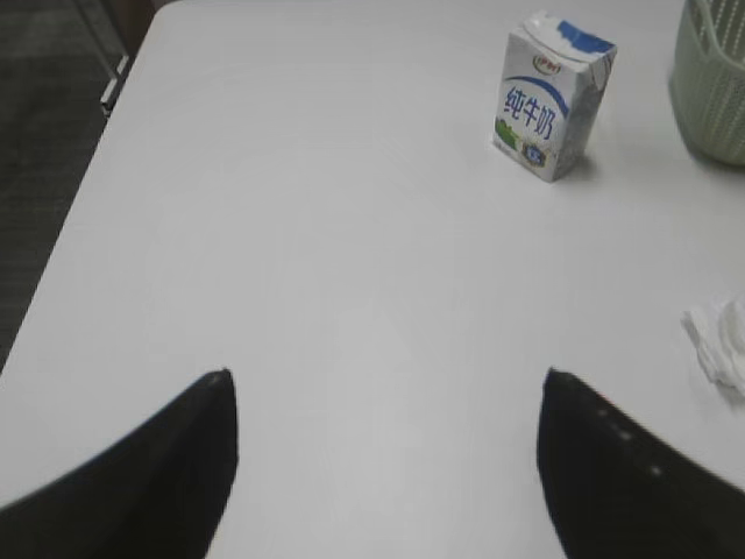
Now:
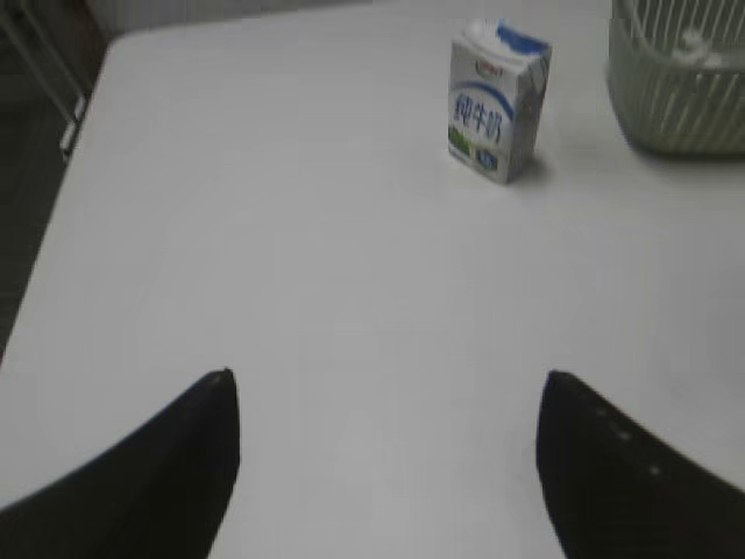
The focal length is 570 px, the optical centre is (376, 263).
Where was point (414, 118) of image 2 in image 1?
[462, 105]
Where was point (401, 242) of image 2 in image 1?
[436, 236]
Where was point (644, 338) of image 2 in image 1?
[684, 360]
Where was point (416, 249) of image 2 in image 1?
[451, 245]
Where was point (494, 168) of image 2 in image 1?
[540, 164]
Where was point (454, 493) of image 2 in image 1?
[470, 502]
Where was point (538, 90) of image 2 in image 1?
[598, 88]
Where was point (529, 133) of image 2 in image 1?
[582, 132]
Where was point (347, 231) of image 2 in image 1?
[382, 219]
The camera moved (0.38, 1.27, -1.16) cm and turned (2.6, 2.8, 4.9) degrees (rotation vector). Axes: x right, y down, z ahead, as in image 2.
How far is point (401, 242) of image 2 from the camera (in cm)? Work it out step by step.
In image 1: (436, 236)
Lens distortion: small
Corrected for the turn = (436, 236) rotated by (-2.6, -2.8, -4.9) degrees = (407, 258)
Disparity in y = 258 - 242 = 16 px
Pixels from centre = 258 - 263 = -5 px
Depth = (focal length * move down - pixels from centre * move ahead) / disparity = (570 * 1.27 - (-5) * (-1.16)) / 16 = (723.9 - 5.8) / 16 = 718.1 / 16 = 44.9 cm
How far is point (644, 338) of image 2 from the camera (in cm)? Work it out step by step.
In image 1: (684, 360)
Lens distortion: small
Corrected for the turn = (684, 360) rotated by (-2.6, -2.8, -4.9) degrees = (659, 359)
Disparity in y = 359 - 338 = 21 px
Pixels from centre = 359 - 263 = 96 px
Depth = (focal length * move down - pixels from centre * move ahead) / disparity = (570 * 1.27 - 96 * (-1.16)) / 21 = (723.9 - (-111.36)) / 21 = 835.26 / 21 = 39.8 cm
